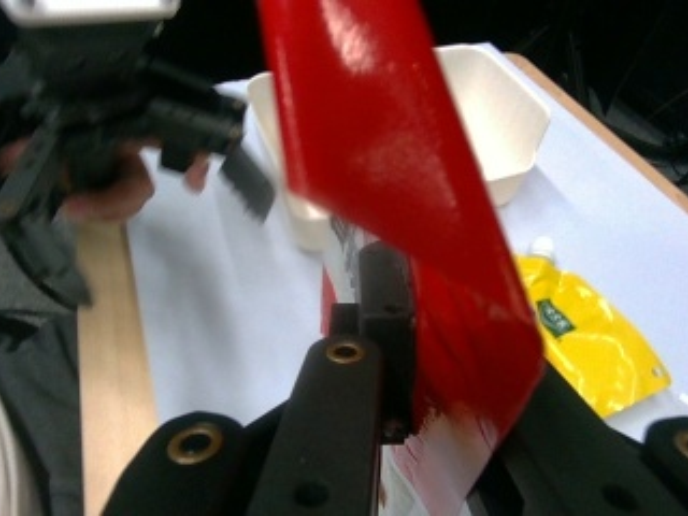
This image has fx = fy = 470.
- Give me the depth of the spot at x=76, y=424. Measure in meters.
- approx. 0.328 meters
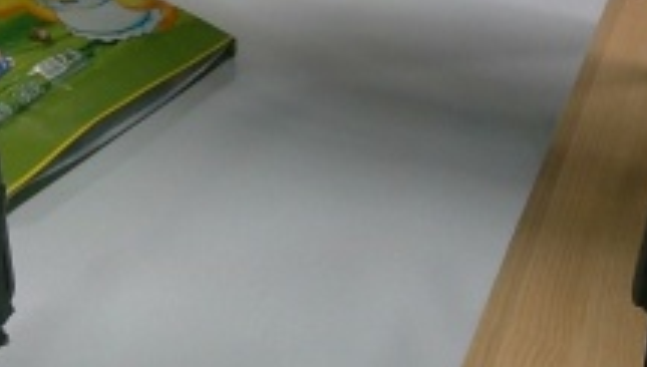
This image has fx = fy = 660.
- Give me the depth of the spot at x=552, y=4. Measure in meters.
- approx. 0.379 meters
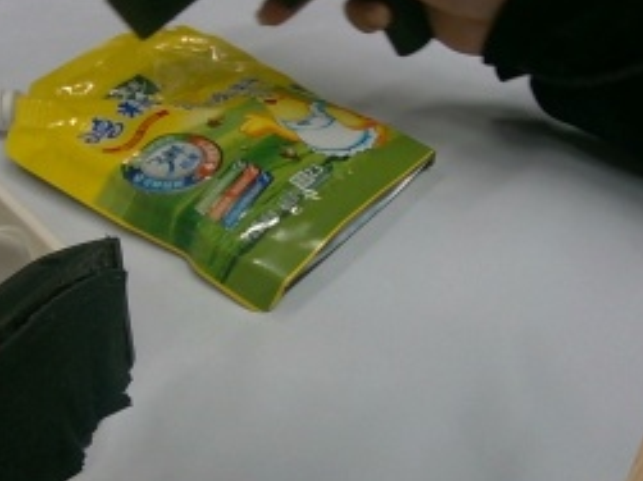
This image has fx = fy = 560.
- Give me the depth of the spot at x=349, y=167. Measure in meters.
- approx. 0.251 meters
